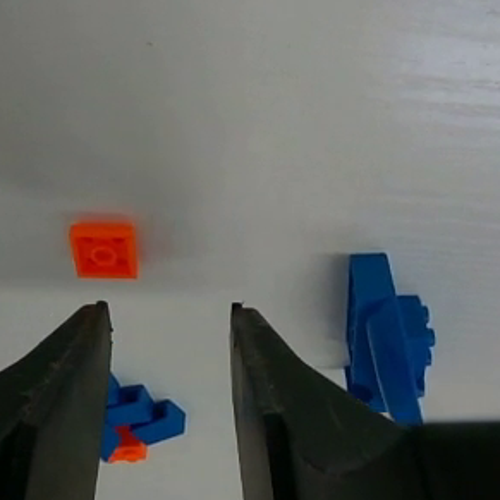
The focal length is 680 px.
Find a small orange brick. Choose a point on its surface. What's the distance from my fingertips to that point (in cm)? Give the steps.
Where the fingertips would meet: at (166, 318), depth ≈ 14.9 cm
Small orange brick: at (105, 246), depth ≈ 17.0 cm
Ahead = object depth − fingertip depth = 17.0 − 14.9 = 2.1 cm
Right of the fingertips ≈ -1.6 cm
Down from the fingertips ≈ -1.5 cm
Straight-line distance = √(ahead² + right² + down²) = √(2.1² + (-1.6)² + (-1.5)²) = 3.0 cm
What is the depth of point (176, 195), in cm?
16.2
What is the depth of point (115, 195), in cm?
16.3
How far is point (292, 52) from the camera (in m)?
0.136
